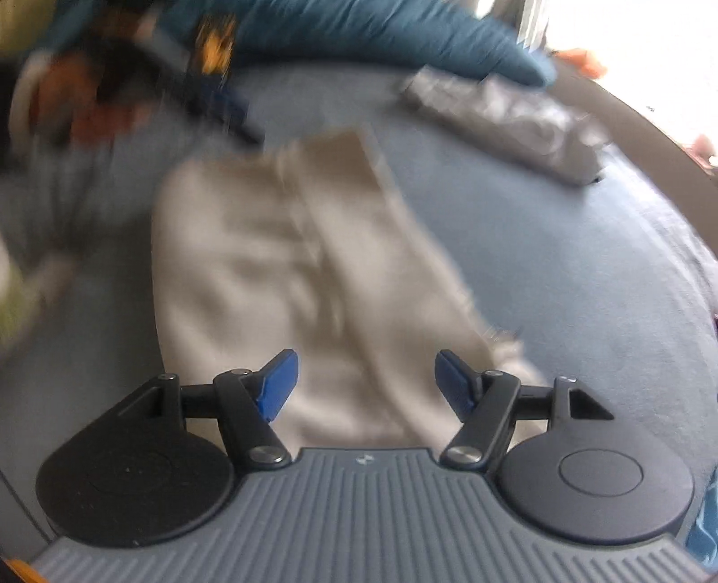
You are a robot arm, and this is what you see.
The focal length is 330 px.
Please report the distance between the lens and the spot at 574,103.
1209 mm
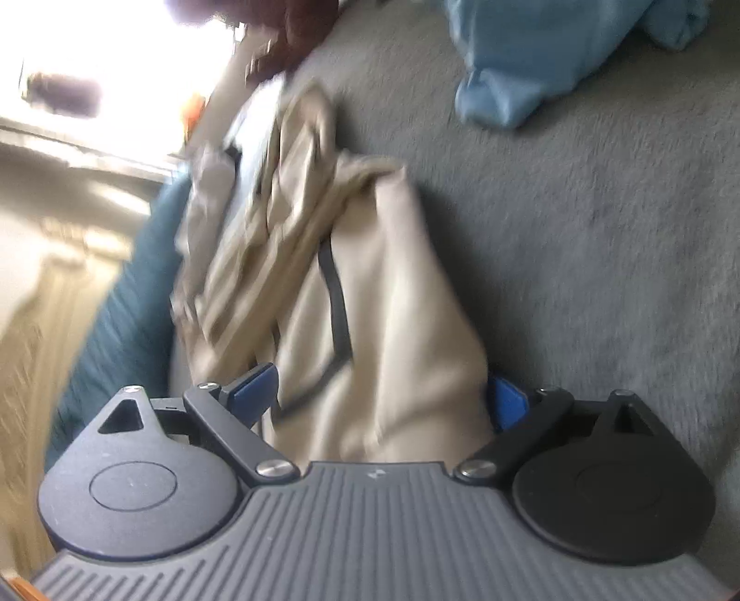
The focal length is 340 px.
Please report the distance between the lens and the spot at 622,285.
96 mm
